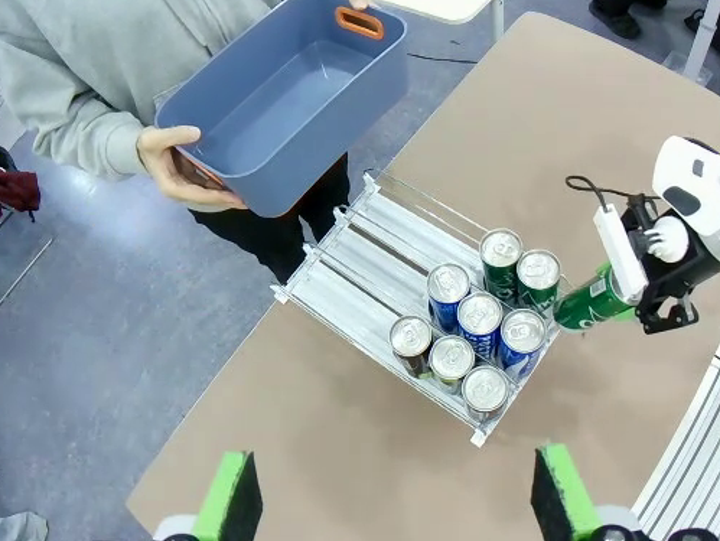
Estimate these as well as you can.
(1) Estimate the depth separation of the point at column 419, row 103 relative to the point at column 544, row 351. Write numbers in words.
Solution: one hundred forty-one centimetres
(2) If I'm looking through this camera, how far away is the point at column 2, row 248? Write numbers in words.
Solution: two hundred thirty centimetres
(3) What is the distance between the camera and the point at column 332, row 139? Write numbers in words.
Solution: fifty-nine centimetres
